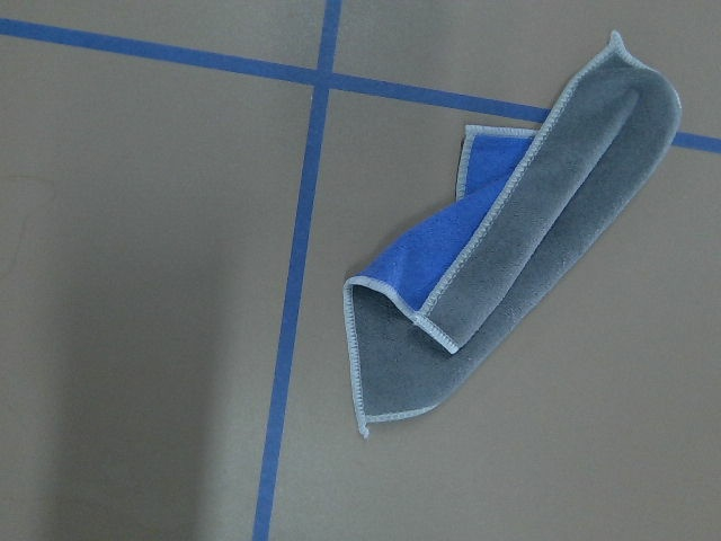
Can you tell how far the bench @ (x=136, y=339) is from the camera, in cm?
~32.6 cm.
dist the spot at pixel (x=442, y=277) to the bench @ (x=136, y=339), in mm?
~196 mm.
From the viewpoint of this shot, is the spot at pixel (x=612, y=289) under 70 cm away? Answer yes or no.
Yes.
